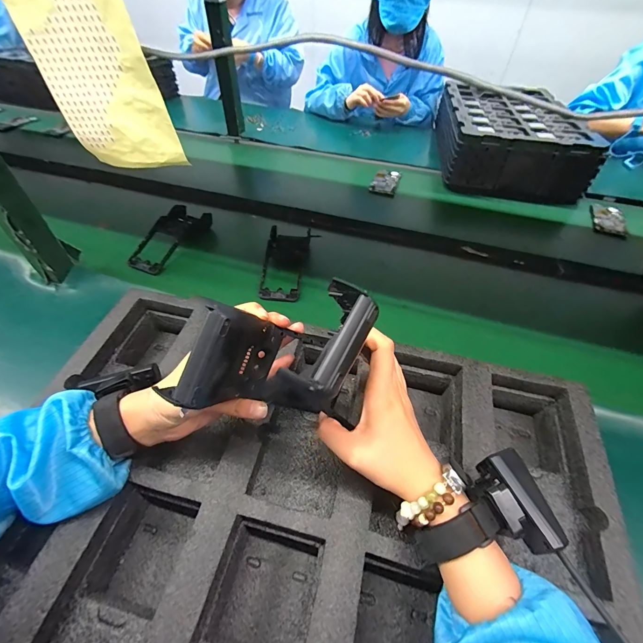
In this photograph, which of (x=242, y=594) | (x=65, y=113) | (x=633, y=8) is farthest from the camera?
(x=633, y=8)

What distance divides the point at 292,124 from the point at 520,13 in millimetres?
1411

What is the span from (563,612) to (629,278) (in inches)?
25.48

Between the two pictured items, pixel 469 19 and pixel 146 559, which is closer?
pixel 146 559

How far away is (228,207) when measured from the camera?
0.77 metres

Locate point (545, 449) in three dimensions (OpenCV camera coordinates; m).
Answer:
(0.260, 0.148, 0.384)

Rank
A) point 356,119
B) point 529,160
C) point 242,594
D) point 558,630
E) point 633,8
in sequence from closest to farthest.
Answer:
point 558,630, point 242,594, point 529,160, point 356,119, point 633,8

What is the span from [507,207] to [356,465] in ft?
2.71

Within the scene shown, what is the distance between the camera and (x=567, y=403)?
374mm

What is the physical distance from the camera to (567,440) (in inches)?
14.02

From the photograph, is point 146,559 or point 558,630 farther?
point 146,559

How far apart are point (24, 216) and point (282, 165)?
0.61 meters

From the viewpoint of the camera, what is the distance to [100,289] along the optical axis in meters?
0.57

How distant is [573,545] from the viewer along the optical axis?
309mm

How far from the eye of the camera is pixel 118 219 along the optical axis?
33.91 inches

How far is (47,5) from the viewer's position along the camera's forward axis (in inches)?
11.23

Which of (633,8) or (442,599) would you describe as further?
(633,8)

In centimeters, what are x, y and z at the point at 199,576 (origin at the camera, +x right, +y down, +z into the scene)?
(-10.0, 20.7, 26.8)

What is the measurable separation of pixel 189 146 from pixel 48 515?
95.0 centimetres

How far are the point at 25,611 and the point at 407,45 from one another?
135.9cm

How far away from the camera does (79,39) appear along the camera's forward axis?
30.2 cm

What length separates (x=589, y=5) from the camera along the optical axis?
1.50 m

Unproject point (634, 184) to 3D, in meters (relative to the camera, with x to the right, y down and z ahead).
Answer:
(0.914, -0.401, 0.962)
